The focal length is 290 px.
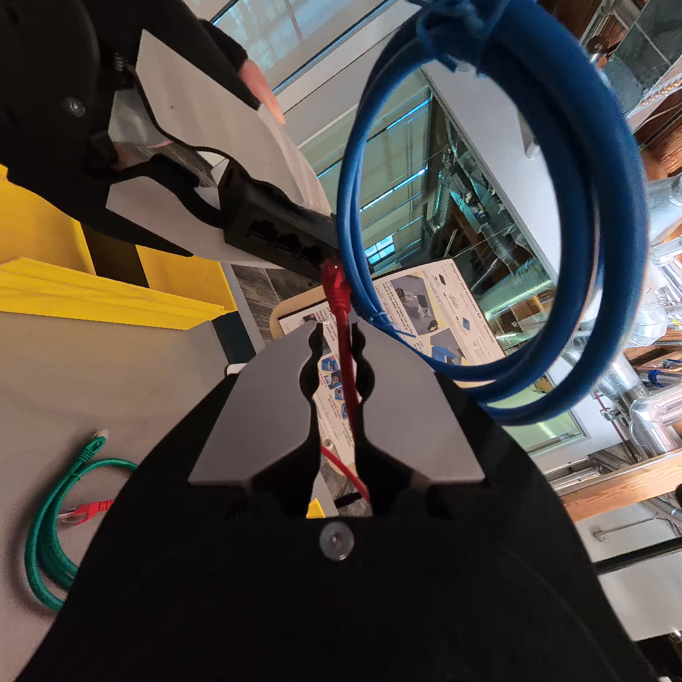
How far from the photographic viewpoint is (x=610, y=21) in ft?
5.69

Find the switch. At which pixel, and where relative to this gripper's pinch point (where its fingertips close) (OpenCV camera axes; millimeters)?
[280, 236], offset (-28, -44, -5)

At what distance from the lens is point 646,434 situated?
2495 millimetres

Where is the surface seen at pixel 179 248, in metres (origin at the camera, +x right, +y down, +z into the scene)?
(-0.083, -0.048, 0.148)

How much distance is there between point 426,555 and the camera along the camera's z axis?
0.05 metres

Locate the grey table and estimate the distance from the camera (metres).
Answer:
[111, 387], 0.345 metres

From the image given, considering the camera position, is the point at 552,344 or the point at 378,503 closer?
the point at 552,344

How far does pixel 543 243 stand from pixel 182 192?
310.0 cm

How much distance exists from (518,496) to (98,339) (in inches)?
17.89

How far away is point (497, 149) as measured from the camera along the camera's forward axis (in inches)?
102.99

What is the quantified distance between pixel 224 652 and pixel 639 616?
255.83 inches

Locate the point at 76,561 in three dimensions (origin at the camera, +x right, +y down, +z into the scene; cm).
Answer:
(-23.0, 19.1, 24.9)

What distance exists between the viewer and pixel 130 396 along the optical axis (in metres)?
0.36

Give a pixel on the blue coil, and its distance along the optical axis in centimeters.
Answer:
(609, 222), 5.1 centimeters

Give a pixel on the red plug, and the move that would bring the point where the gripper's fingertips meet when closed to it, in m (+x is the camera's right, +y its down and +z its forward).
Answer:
(334, 284), offset (-0.002, -0.022, 0.000)

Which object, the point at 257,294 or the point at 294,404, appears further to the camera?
the point at 257,294

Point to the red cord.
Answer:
[347,373]

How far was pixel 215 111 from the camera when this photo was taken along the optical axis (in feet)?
0.37

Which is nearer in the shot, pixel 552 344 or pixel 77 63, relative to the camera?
pixel 552 344

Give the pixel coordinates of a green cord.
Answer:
[48, 524]

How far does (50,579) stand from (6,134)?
1.031 feet

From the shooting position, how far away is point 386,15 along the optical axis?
259.2 cm

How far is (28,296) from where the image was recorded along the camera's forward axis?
0.895ft
